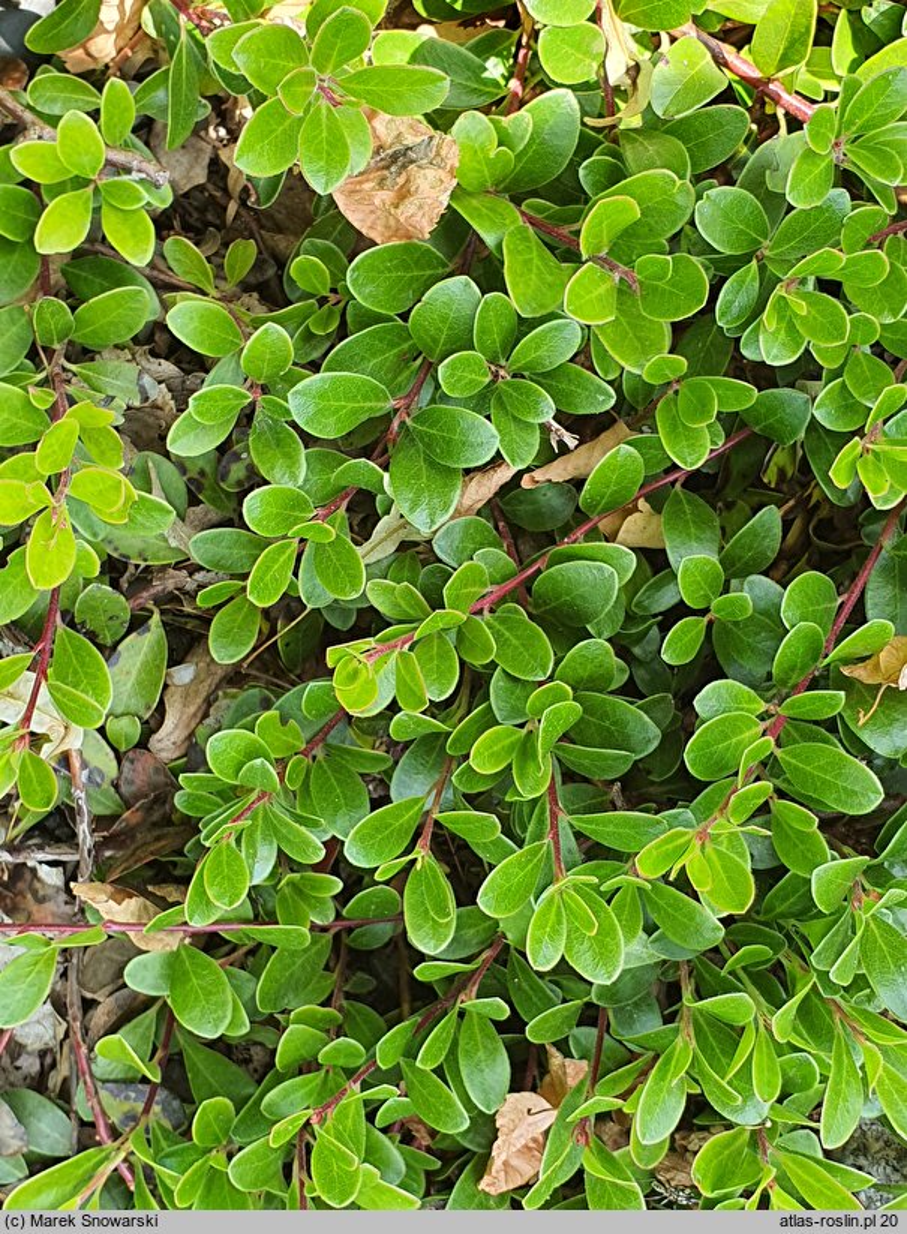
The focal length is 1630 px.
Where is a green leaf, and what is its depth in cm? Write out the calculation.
Position in the image: (398, 87)
Edge pixels: (341, 84), (447, 90)
Size in pixels = √((447 − 341)² + (90 − 84)²) = 106 px
Real size ≈ 1.6 cm
Depth = focal length × real size / size in pixels = 1630 × 1.6 / 106 = 24.6 cm
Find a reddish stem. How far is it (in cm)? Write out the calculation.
Position in the image: (420, 1027)
Edge pixels: (311, 1122), (502, 945)
Size in pixels = √((502 − 311)² + (1122 − 945)²) = 260 px
Real size ≈ 4.5 cm
Depth = focal length × real size / size in pixels = 1630 × 4.5 / 260 = 28.2 cm
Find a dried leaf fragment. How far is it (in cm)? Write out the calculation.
Position in the image: (529, 1125)
Edge pixels: (489, 1194), (567, 1059)
Size in pixels = √((567 − 489)² + (1194 − 1059)²) = 156 px
Real size ≈ 2.7 cm
Depth = focal length × real size / size in pixels = 1630 × 2.7 / 156 = 28.2 cm
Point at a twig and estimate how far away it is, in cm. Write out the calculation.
Position in the image: (561, 543)
Edge pixels: (369, 663), (750, 429)
Size in pixels = √((750 − 369)² + (663 − 429)²) = 447 px
Real size ≈ 7.4 cm
Depth = focal length × real size / size in pixels = 1630 × 7.4 / 447 = 27.0 cm
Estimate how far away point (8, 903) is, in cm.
30.0
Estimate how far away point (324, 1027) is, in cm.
28.5
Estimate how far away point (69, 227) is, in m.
0.25
